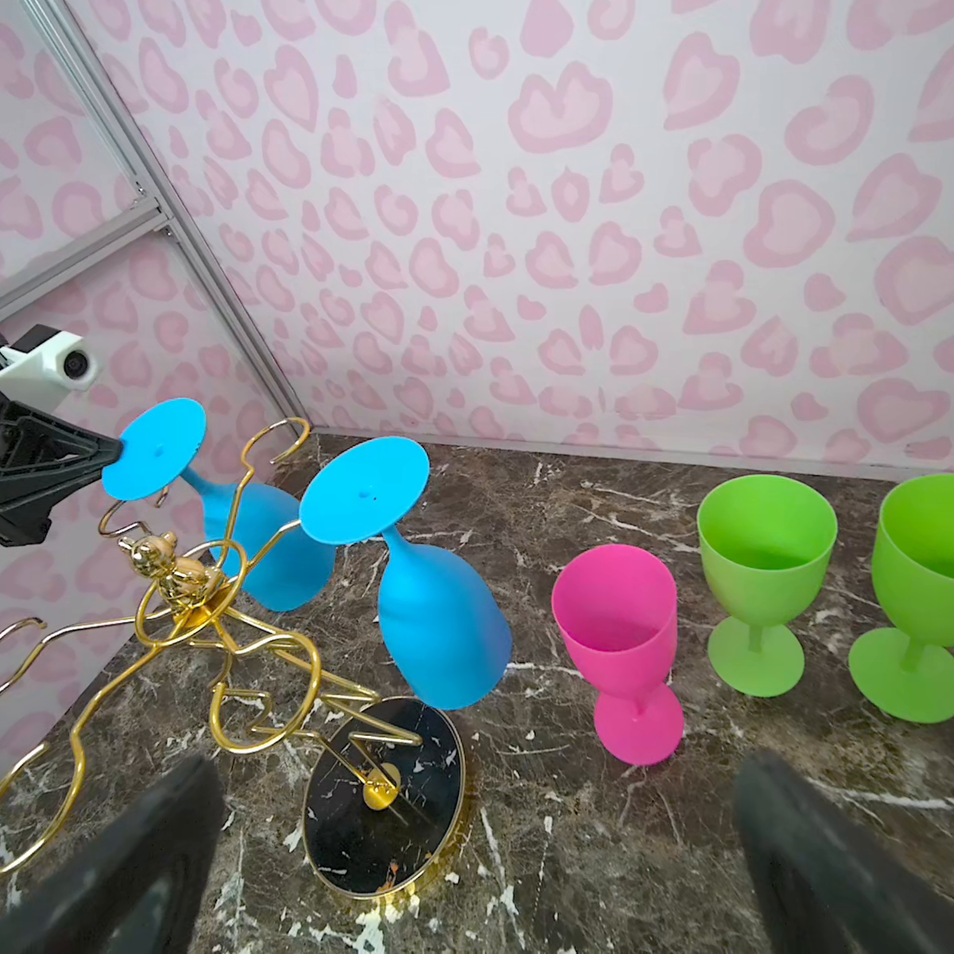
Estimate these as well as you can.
1. Suppose this picture is shown in an ordinary, unmirrored preview. Does the green cup at (767, 525) appear on the right or left side of the thin blue disc at (364, 491)?
Right
2. If you tore the picture into two strips with a vertical tear separating the green cup at (767, 525) from the thin blue disc at (364, 491), which strip would the thin blue disc at (364, 491) be on, the right or left strip?
Left
